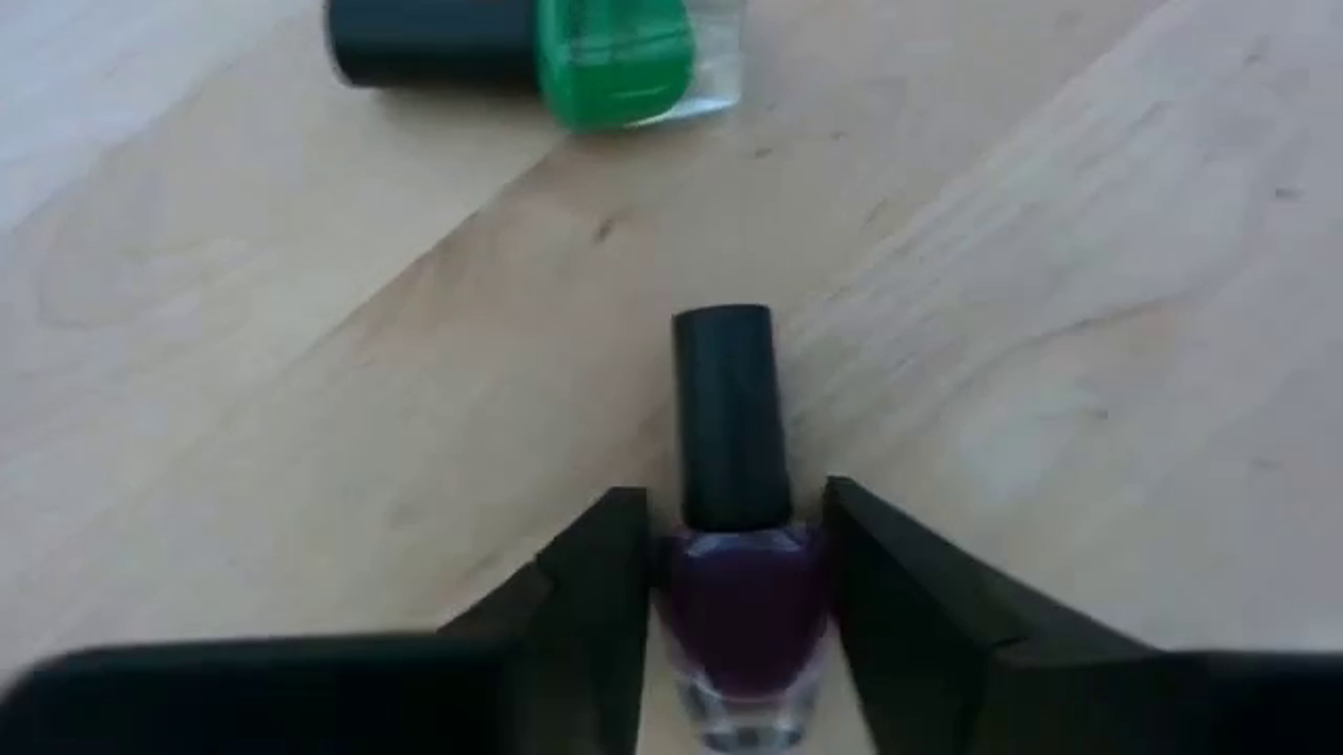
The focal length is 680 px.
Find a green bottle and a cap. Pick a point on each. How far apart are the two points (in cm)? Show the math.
Green bottle: at (536, 45), depth ~ 8.7 cm
Cap: at (729, 422), depth ~ 8.6 cm
Offset in the image plane ~ 5.5 cm
Depth offset = 8.7 - 8.6 = 0.1 cm
Straight-line distance = sqrt(offset in the image plane**2 + depth offset**2) = sqrt(5.5**2 + 0.1**2) = 5.5 cm
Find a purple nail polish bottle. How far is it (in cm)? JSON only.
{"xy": [735, 611], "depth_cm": 8.2}
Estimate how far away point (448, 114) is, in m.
0.090
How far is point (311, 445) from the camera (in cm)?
9.1
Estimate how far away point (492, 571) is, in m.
0.090
